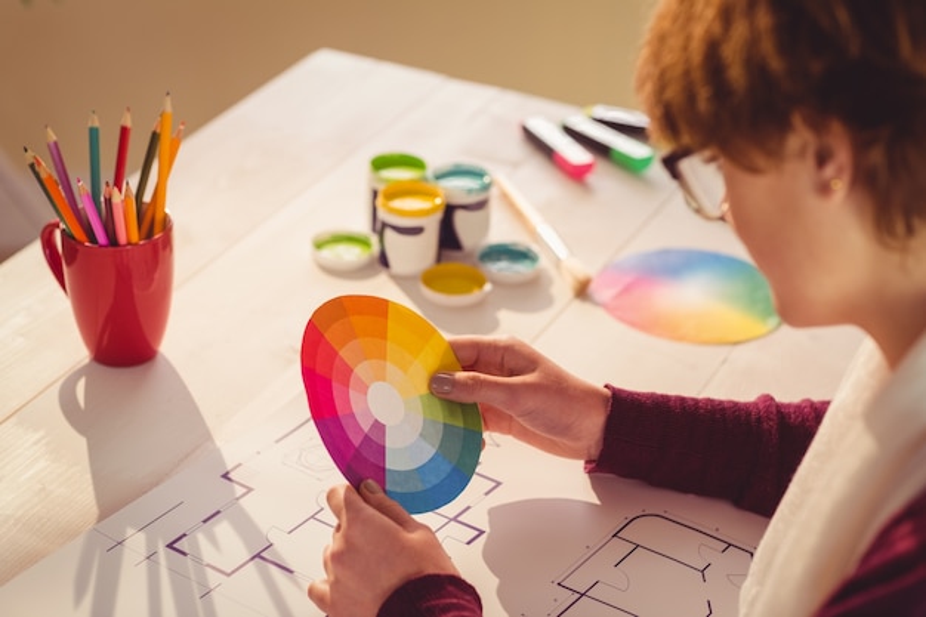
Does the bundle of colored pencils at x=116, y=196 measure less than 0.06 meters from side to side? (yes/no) no
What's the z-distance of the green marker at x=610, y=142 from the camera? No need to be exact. The green marker at x=610, y=142 sits about 1.8 meters away.
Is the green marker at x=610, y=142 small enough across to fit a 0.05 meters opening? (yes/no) yes
